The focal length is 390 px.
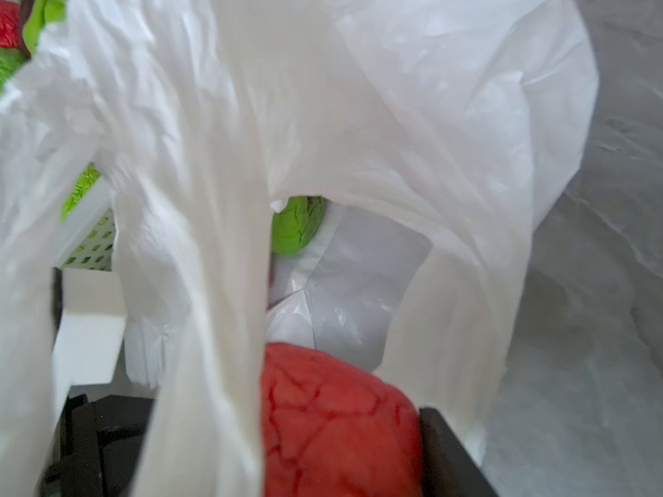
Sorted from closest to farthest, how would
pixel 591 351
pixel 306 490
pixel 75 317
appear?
pixel 306 490, pixel 75 317, pixel 591 351

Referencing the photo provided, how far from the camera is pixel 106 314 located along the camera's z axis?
117 millimetres

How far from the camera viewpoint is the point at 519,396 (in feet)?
0.769

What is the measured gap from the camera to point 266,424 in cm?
7.8

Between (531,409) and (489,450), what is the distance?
0.032 m

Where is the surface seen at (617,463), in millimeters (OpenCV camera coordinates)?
(145, 101, 220)

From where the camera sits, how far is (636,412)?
22.1cm

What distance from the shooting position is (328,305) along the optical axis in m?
0.267

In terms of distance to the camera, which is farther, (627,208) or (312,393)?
(627,208)

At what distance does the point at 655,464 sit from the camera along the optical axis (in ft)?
0.711

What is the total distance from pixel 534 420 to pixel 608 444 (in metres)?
0.034

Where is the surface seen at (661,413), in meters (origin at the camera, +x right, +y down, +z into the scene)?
(0.167, 0.077, 0.219)

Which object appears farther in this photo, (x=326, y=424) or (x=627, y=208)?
(x=627, y=208)

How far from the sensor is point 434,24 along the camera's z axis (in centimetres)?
12.0

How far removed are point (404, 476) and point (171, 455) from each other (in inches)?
1.75

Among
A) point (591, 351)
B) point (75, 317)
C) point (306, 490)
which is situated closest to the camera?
point (306, 490)

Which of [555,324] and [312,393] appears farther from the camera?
[555,324]

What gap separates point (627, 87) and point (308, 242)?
0.217 meters

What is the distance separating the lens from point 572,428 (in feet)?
0.744

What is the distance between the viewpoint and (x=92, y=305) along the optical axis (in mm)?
116

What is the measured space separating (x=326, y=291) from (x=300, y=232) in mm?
44

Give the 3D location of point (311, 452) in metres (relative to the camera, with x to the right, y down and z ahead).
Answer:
(-0.004, 0.035, 0.076)

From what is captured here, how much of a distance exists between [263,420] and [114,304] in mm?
74
